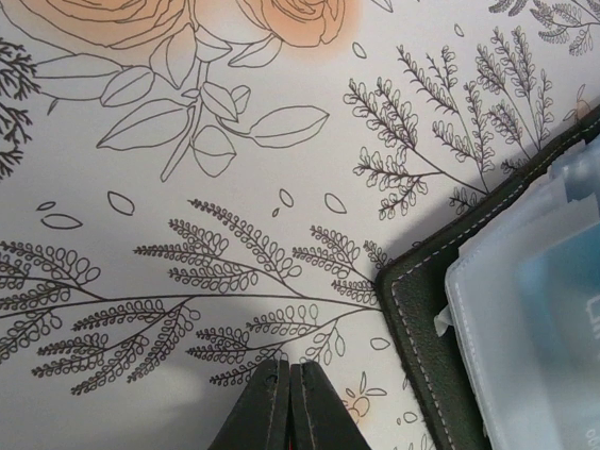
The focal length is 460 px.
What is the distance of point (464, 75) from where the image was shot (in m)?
0.130

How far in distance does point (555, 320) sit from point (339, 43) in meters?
0.096

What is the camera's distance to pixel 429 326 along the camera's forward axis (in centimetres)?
11.8

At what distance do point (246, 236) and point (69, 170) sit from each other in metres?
0.035

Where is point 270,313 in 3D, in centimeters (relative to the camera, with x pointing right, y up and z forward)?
(-0.6, -1.9, 9.8)

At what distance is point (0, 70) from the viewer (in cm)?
7.0

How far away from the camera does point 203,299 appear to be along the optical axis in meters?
0.090

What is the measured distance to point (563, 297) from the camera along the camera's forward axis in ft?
0.429

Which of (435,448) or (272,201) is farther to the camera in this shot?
(435,448)

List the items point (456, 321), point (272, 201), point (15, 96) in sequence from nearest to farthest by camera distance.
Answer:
point (15, 96), point (272, 201), point (456, 321)

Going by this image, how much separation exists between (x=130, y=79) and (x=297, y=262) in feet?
0.163

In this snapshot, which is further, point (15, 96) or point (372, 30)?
point (372, 30)

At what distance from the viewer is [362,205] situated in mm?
111

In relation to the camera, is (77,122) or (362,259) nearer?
(77,122)

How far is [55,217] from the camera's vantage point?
2.96 inches

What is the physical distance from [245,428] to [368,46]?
0.290ft

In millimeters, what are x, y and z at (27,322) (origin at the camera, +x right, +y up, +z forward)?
(-45, -16, 73)

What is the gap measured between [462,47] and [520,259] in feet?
0.198

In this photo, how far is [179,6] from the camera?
3.36 inches

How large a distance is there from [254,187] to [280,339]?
33 millimetres

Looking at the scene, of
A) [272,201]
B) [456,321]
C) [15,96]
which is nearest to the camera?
[15,96]

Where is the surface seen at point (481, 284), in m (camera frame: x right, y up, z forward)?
(0.046, -0.015, 0.120)

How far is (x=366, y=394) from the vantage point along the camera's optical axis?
0.113 m
